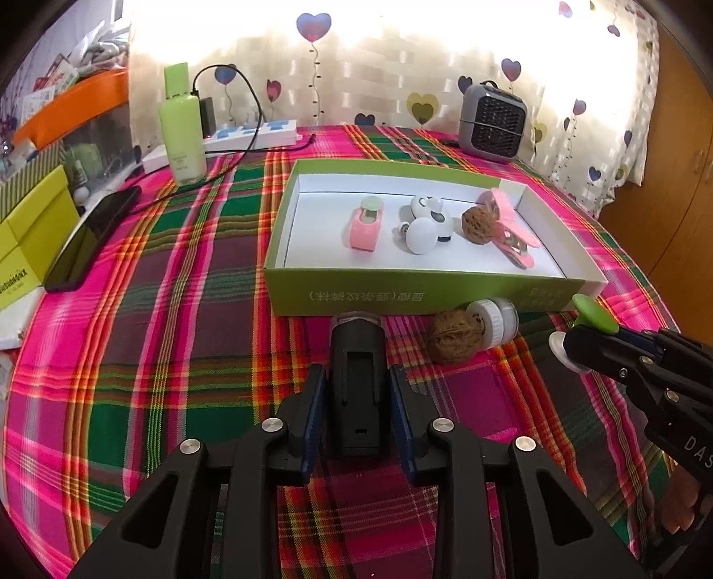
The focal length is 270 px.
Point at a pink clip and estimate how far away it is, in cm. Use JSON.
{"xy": [511, 238], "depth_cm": 19.2}
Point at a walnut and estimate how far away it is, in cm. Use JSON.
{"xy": [454, 336], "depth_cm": 12.4}
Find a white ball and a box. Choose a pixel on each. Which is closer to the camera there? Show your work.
White ball: pixel (422, 236), depth ≈ 18.0 cm
Box: pixel (315, 274), depth ≈ 12.6 cm
Depths: 12.6 < 18.0
Closer: box
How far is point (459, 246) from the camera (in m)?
0.205
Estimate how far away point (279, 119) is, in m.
0.427
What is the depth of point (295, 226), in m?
0.204
